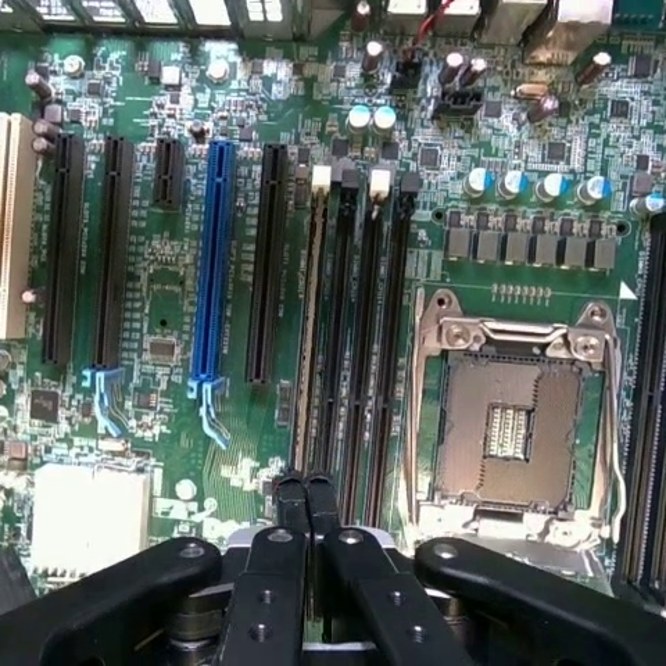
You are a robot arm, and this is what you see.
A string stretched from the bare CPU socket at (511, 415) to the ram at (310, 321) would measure 8.3 cm.
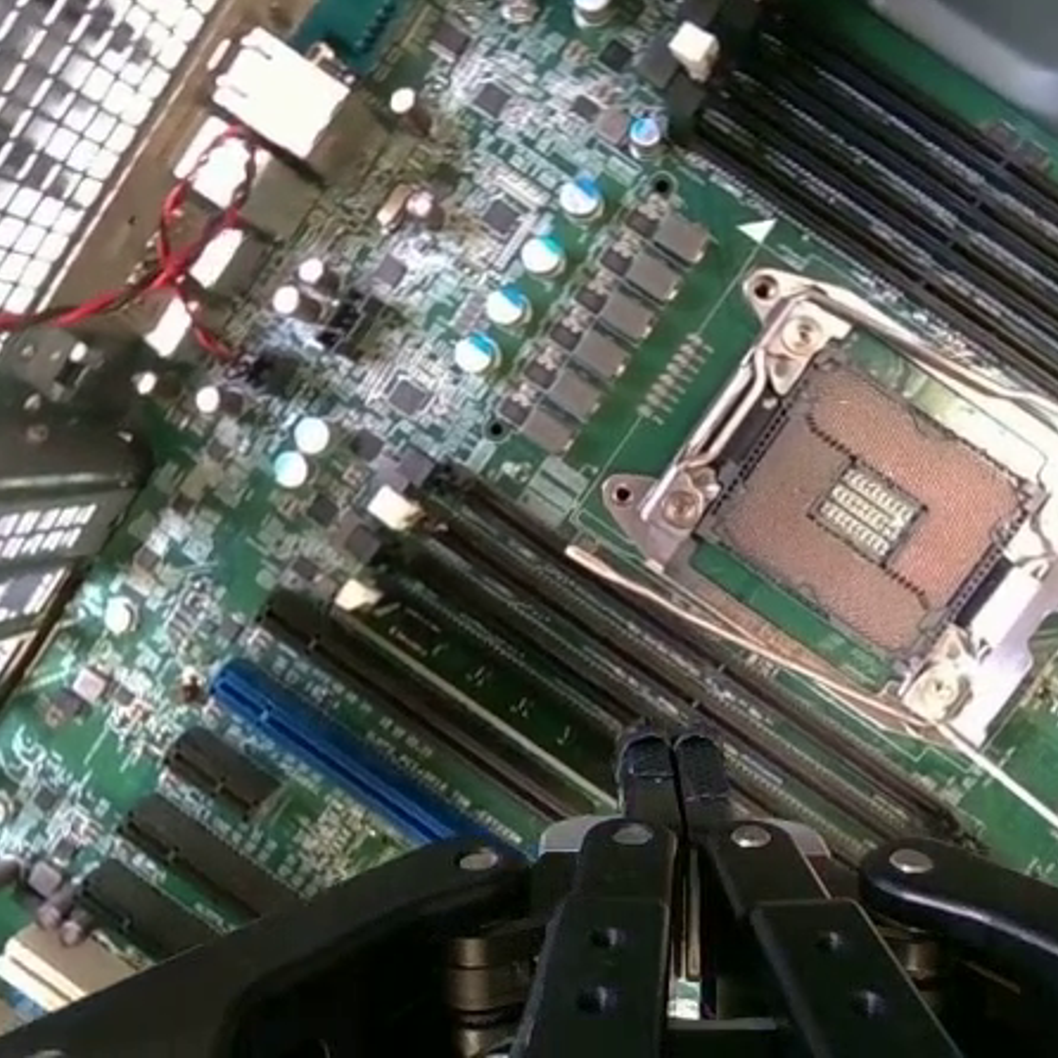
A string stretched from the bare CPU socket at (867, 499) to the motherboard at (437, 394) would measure 10.0 cm.
